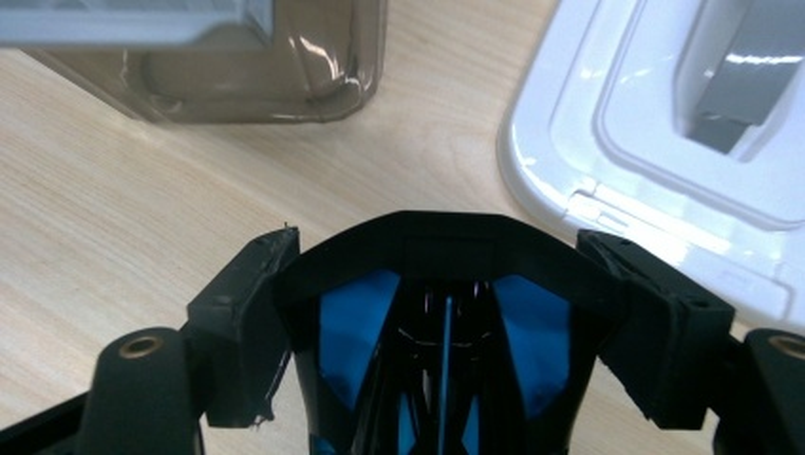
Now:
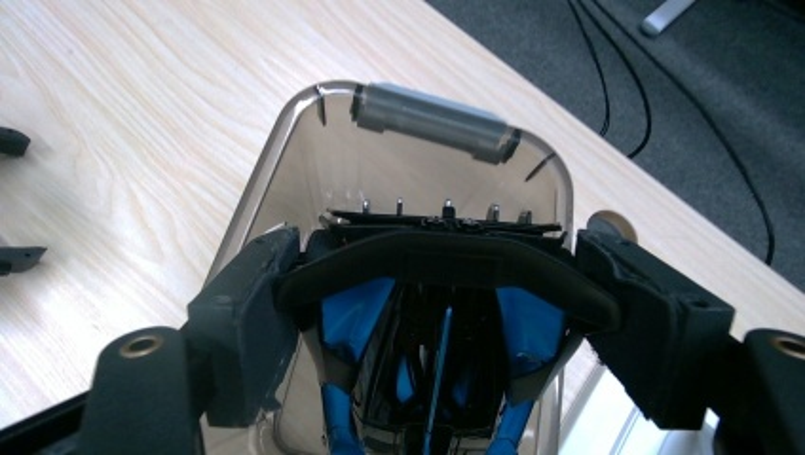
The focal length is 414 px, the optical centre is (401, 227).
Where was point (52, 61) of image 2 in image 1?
out of view
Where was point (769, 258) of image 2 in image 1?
out of view
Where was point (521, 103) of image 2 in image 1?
out of view
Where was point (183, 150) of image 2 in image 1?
out of view
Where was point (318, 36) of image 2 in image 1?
out of view
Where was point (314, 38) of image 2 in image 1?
out of view
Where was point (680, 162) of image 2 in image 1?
out of view
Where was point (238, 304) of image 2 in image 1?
on the gripper
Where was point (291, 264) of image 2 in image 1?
on the gripper
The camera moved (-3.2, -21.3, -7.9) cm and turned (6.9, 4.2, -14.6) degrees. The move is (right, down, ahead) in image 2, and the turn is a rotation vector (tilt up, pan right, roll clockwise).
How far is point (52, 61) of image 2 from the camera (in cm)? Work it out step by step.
Match in image 1: out of view, so can't triangulate
Depth ≈ 34.9 cm
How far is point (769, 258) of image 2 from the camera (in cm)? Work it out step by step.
Match in image 1: out of view, so can't triangulate
Depth ≈ 111.3 cm
